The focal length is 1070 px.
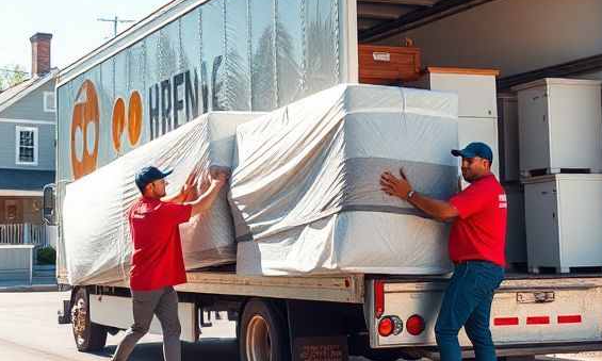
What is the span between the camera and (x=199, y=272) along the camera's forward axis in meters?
10.2

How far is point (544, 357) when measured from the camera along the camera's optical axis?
11503mm

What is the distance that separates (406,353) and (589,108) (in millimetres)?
2768

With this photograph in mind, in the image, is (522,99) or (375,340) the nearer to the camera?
(375,340)

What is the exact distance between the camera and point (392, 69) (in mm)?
9680

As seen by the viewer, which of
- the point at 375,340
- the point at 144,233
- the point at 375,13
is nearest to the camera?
the point at 375,340

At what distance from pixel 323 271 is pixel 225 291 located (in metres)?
2.05

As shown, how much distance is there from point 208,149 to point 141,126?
3531 millimetres

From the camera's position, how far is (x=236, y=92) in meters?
10.3

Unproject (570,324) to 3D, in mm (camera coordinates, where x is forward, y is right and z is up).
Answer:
(8392, 2082, -1110)

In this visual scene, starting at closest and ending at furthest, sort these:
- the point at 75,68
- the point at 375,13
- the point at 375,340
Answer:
the point at 375,340, the point at 375,13, the point at 75,68

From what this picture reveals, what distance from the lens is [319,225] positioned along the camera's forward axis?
7.91 meters

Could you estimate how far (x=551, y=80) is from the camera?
9345 millimetres

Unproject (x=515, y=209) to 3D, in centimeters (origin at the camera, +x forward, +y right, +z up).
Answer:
(986, 195, -26)

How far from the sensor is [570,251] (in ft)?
29.5

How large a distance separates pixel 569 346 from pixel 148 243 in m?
3.61

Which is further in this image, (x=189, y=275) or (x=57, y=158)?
(x=57, y=158)

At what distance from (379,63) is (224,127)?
152 centimetres

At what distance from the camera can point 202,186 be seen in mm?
9397

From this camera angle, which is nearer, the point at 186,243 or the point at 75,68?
the point at 186,243

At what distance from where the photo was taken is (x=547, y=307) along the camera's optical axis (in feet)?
27.3

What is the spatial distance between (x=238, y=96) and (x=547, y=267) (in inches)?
128

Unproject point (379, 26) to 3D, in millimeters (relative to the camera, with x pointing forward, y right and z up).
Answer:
(12331, 905, 1773)
